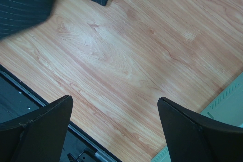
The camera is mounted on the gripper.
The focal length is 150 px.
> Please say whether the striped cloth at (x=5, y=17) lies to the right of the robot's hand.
Nope.
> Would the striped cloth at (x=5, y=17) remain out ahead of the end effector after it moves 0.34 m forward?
Nope.
